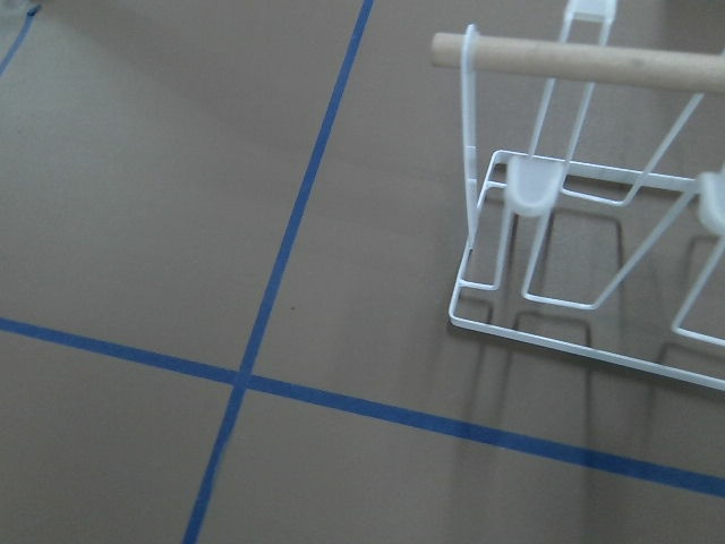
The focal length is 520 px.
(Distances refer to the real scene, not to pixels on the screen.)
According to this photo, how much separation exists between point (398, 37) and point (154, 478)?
0.401 m

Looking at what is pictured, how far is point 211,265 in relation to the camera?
1.345ft

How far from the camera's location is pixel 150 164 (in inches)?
18.36

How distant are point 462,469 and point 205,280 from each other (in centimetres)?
23.2

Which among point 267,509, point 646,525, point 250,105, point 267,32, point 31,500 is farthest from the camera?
point 267,32

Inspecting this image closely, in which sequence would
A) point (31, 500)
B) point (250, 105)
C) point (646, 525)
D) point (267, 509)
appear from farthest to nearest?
point (250, 105)
point (31, 500)
point (267, 509)
point (646, 525)

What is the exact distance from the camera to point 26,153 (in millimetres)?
507

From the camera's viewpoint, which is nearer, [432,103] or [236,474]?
[236,474]

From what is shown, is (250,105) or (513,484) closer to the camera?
(513,484)

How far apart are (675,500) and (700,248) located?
15.3 centimetres

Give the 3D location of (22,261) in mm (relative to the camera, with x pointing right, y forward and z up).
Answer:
(-297, 454, 8)

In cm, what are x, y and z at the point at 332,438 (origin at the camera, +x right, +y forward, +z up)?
(-2.0, 33.7, -10.8)

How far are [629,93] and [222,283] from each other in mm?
337

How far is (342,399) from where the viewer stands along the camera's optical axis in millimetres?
345

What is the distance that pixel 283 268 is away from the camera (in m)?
0.395

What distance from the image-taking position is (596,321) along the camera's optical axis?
327mm

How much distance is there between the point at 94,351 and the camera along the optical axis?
15.81 inches

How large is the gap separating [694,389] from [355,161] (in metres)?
0.278

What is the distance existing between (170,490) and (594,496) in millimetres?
263

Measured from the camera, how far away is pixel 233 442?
350 millimetres

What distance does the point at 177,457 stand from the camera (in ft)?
1.162

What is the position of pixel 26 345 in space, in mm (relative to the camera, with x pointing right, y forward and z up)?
(-270, 418, -60)

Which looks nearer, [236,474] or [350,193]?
[236,474]
